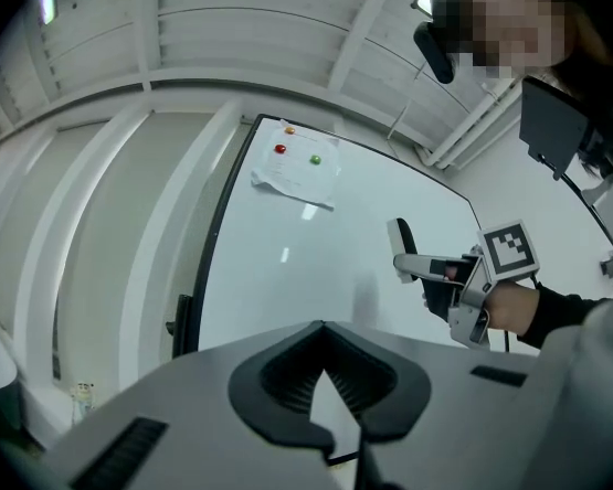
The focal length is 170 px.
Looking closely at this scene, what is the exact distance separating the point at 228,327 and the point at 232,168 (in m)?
0.344

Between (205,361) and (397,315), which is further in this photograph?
(397,315)

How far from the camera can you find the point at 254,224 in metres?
0.330

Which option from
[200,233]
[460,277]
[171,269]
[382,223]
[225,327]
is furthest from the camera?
[200,233]

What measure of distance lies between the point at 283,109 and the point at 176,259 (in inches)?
52.52

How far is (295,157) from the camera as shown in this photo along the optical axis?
433mm

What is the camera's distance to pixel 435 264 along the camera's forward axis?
0.617ft

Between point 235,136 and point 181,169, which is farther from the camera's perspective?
point 235,136

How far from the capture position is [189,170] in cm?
67.1

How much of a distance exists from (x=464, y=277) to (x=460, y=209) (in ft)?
2.621

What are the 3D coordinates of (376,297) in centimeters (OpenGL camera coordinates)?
(15.2, -11.7, -33.9)

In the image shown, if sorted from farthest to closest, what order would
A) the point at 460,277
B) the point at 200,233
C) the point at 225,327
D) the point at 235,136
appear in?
1. the point at 235,136
2. the point at 200,233
3. the point at 225,327
4. the point at 460,277

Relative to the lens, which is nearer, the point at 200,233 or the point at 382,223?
the point at 382,223

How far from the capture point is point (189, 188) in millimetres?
698

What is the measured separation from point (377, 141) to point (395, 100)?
505 millimetres

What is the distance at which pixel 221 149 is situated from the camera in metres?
0.985

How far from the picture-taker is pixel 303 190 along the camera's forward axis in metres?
0.392

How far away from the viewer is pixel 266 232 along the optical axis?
0.330 m

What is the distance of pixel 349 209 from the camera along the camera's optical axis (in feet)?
1.351

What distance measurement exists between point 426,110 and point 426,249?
1801mm

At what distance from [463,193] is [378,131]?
118.2cm

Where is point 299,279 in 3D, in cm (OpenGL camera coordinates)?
(-1.3, -6.6, -31.2)

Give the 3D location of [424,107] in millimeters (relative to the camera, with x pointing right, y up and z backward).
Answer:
(1166, 1415, -1147)
